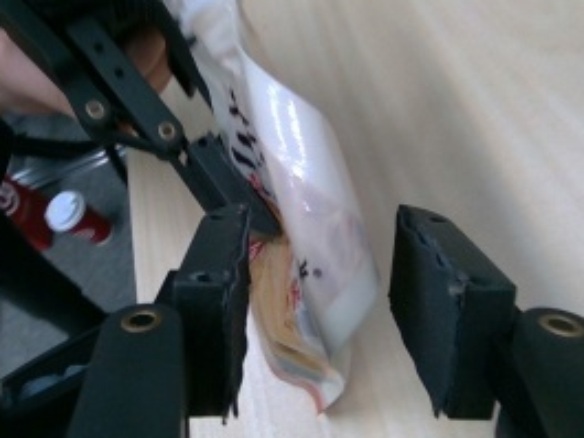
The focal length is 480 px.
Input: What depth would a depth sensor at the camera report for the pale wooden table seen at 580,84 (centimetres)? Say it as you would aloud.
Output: Twenty-two centimetres
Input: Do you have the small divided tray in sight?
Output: No
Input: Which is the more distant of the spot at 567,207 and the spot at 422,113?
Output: The spot at 422,113
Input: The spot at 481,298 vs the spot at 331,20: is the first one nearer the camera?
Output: Yes
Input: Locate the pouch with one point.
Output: 294,216
